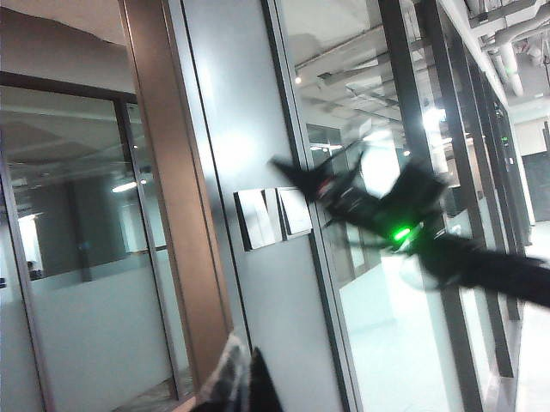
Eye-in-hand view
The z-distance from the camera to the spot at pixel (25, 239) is 255.8 centimeters.
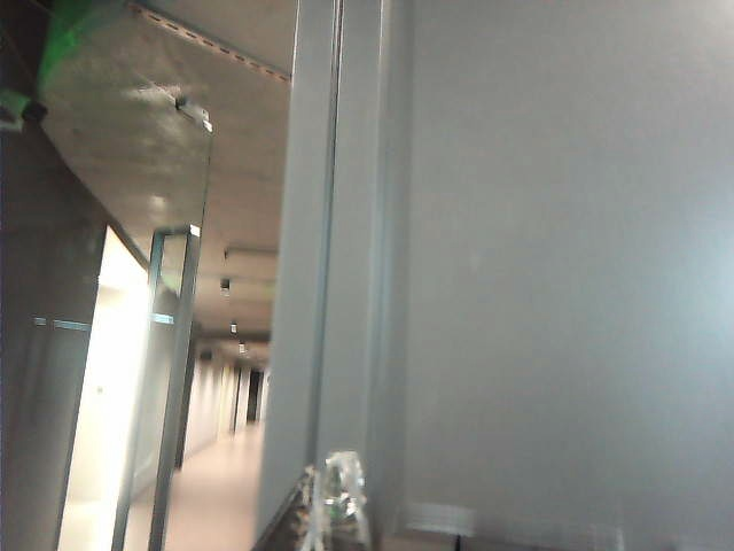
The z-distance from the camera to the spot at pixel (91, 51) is 191.7 centimeters.
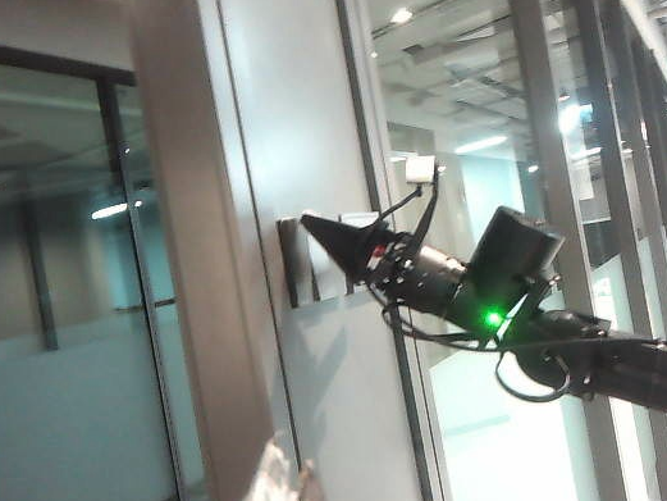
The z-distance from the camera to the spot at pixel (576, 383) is 46.4 centimeters.
